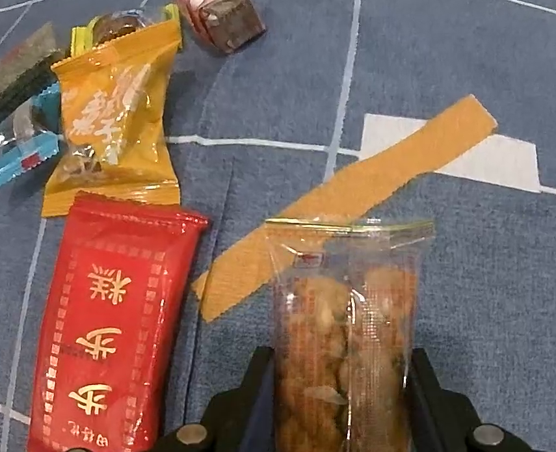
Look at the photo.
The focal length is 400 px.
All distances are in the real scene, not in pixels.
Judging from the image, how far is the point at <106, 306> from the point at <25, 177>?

3.7 inches.

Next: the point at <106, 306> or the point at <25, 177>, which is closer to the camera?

The point at <106, 306>.

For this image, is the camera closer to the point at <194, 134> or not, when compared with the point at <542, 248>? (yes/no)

No.

